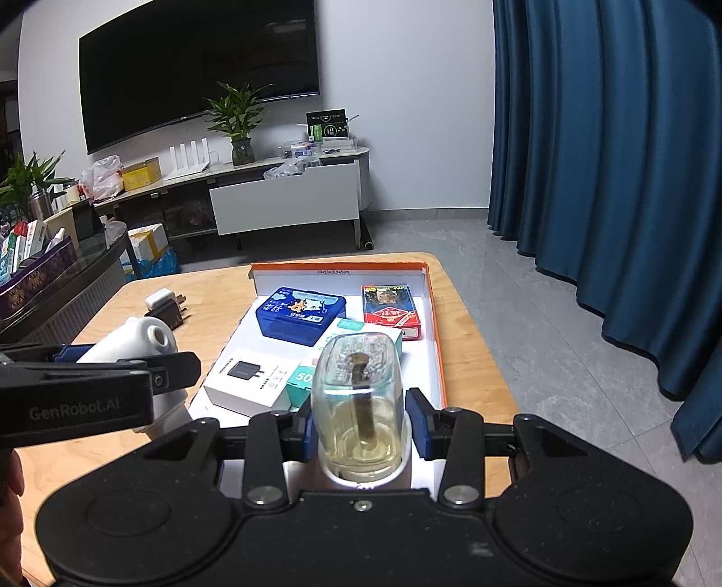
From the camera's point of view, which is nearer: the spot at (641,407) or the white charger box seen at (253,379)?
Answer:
the white charger box seen at (253,379)
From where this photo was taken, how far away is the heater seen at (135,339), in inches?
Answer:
5.2in
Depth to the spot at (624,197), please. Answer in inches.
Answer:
29.6in
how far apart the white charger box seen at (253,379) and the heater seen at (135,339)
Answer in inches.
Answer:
5.7in
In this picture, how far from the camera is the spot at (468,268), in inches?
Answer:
52.4in
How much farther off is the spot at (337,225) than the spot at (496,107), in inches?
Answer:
18.5in
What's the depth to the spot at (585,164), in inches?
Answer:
36.4in
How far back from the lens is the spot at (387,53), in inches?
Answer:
50.1in
